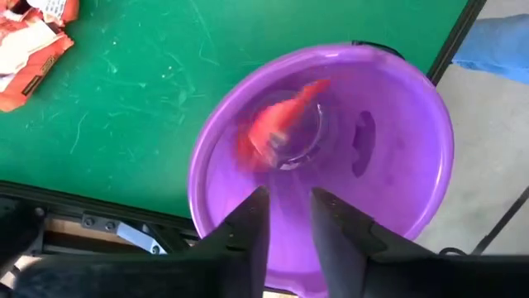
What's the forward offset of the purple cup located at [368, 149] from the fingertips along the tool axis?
Approx. 0.113 meters
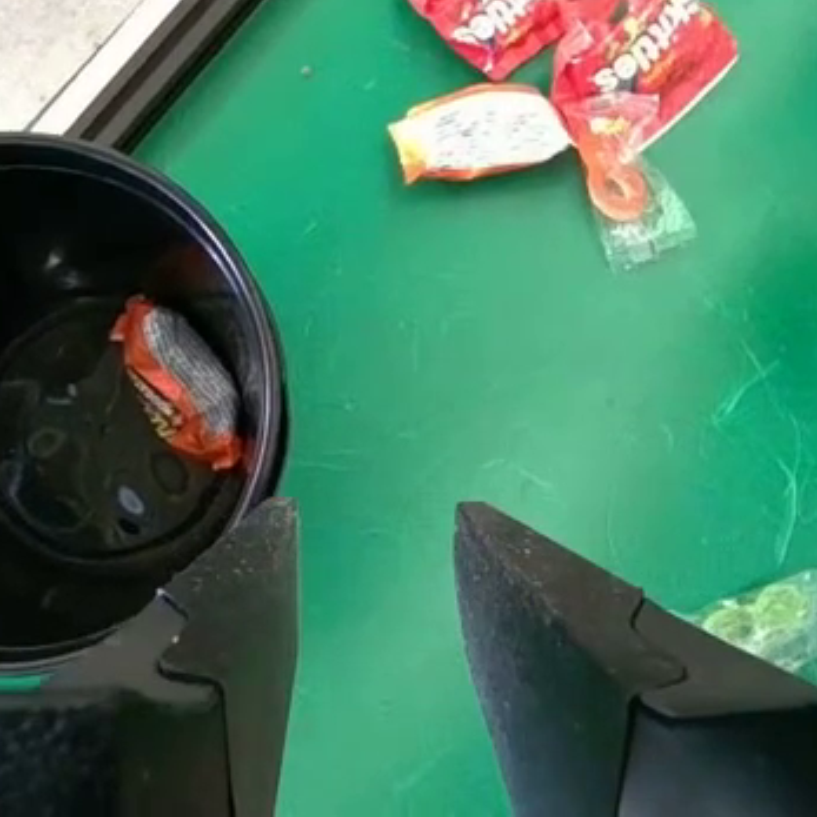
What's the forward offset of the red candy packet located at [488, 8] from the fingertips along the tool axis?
Approx. 0.275 meters
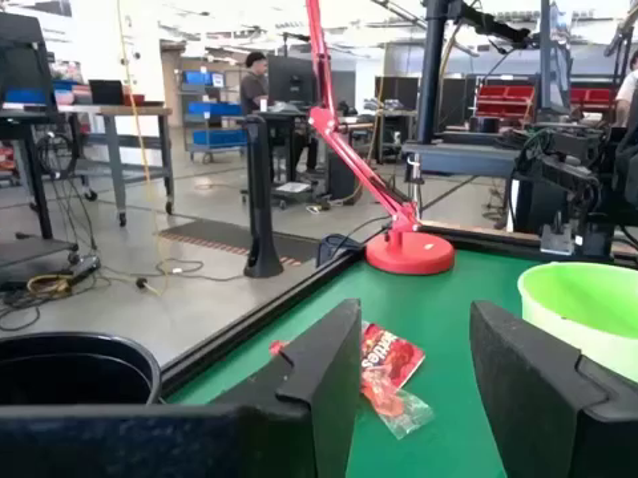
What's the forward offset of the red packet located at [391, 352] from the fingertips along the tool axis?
Approx. 0.253 meters
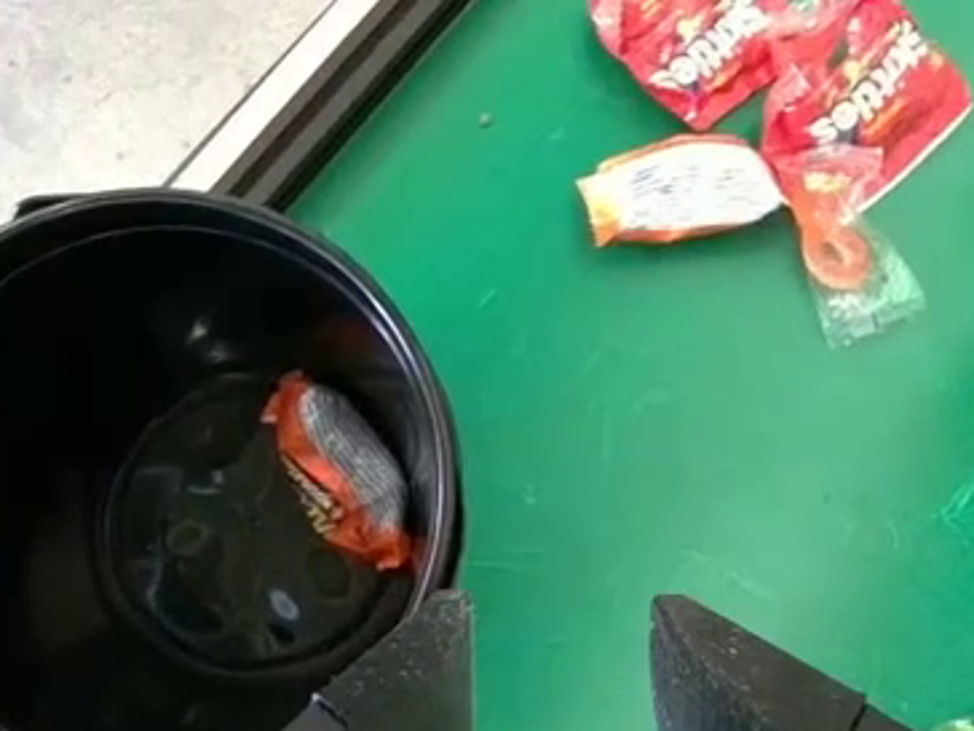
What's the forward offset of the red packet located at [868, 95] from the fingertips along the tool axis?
Approx. 0.260 meters
